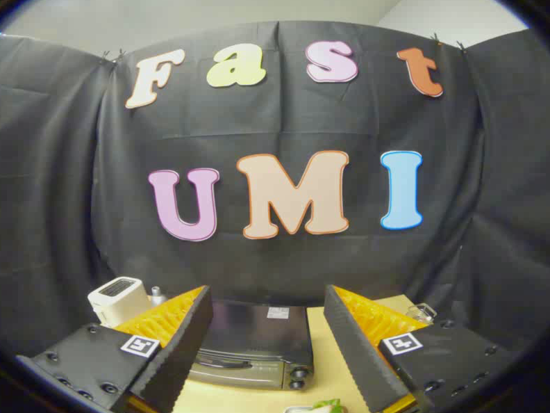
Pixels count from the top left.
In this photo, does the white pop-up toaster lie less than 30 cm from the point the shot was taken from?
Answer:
no
